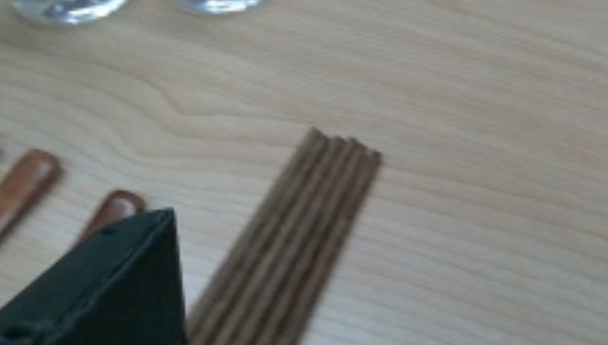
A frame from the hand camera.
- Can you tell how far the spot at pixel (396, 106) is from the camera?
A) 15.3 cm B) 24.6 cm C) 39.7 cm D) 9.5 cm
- B) 24.6 cm
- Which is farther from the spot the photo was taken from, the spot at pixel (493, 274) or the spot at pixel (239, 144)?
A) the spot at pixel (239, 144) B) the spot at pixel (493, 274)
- A) the spot at pixel (239, 144)
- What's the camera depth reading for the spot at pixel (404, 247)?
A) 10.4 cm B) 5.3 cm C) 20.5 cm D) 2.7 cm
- C) 20.5 cm
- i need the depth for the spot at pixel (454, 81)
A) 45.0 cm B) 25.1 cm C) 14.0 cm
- B) 25.1 cm
